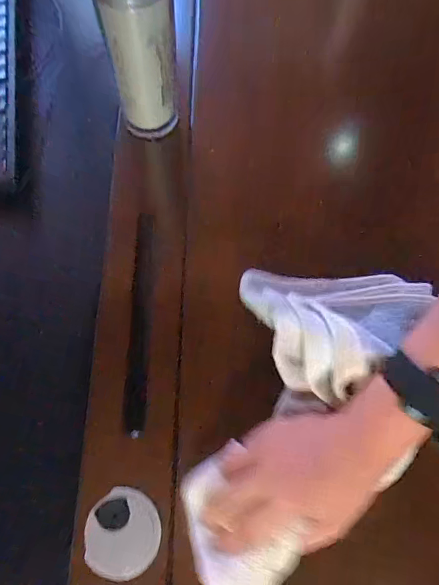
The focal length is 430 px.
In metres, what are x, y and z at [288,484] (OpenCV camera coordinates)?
(0.049, 0.137, 0.293)

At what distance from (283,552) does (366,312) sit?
206mm

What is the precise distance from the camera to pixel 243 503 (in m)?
0.300

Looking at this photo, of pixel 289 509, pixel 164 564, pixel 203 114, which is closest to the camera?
pixel 289 509

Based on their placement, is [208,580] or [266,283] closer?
[208,580]

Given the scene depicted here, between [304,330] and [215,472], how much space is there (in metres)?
0.130

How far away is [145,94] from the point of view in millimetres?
455

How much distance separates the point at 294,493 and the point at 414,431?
91 mm

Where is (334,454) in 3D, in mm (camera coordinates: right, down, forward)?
(82, 116, 299)

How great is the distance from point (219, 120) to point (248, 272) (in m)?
0.392

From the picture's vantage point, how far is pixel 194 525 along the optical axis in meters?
0.323

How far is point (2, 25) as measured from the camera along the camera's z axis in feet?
1.663

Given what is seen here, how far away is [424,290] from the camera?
38.4cm

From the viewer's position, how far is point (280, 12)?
28.43 inches

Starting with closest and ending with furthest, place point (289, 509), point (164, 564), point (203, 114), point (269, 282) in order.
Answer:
point (289, 509) → point (164, 564) → point (269, 282) → point (203, 114)

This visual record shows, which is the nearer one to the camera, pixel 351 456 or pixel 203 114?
pixel 351 456

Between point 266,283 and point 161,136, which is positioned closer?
point 266,283

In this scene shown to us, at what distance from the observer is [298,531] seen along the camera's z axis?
298 millimetres

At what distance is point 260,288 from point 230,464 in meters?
0.152

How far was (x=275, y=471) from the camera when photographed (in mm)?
298

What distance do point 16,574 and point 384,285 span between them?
0.401m

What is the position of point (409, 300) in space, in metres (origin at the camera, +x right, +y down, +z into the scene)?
(0.161, 0.010, 0.379)

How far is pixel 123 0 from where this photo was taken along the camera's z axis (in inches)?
14.08
